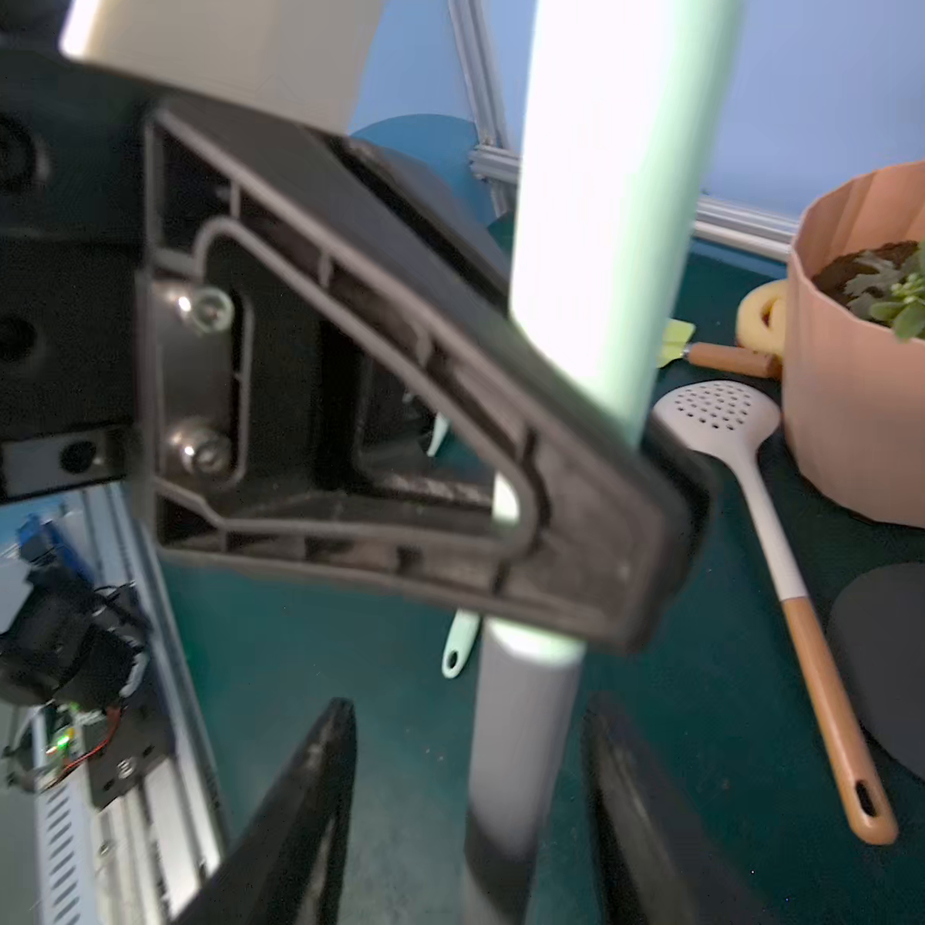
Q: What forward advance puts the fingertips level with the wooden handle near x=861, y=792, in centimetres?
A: 12.1 cm
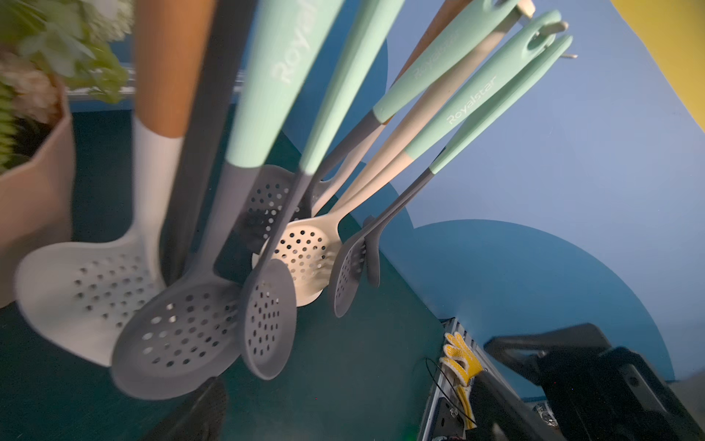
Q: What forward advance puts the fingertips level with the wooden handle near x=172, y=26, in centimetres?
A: 2.5 cm
